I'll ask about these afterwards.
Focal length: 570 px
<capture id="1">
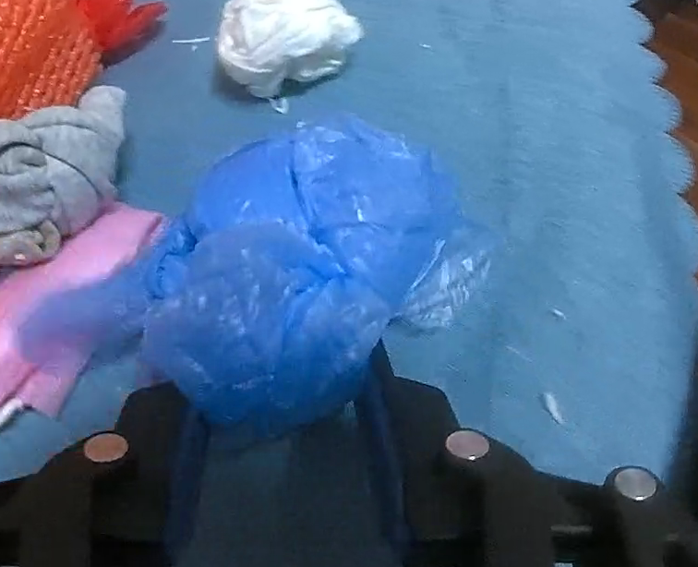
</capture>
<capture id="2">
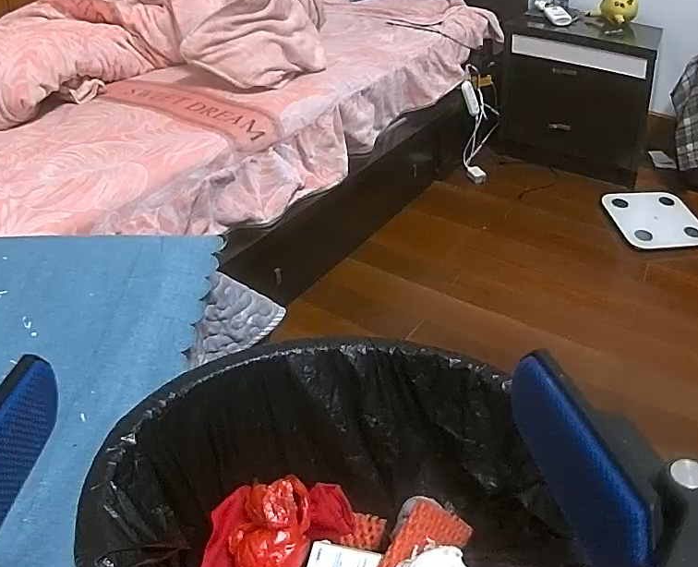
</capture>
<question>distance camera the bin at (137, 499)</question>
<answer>approximately 0.341 meters</answer>
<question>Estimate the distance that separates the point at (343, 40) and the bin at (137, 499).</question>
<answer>approximately 1.414 meters</answer>
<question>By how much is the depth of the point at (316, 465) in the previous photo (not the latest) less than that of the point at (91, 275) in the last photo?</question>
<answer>0.429 meters</answer>
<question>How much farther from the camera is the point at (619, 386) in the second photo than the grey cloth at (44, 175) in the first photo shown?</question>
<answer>0.932 meters</answer>
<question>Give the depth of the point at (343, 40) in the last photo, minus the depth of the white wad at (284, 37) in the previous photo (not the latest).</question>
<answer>1.290 meters</answer>
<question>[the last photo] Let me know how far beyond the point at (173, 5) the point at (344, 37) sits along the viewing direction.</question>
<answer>approximately 0.276 meters</answer>
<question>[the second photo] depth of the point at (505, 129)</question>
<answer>approximately 1.821 meters</answer>
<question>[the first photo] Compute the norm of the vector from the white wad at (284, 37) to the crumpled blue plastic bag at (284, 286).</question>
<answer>approximately 0.129 meters</answer>
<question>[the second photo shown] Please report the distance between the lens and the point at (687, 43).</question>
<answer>approximately 1.601 meters</answer>
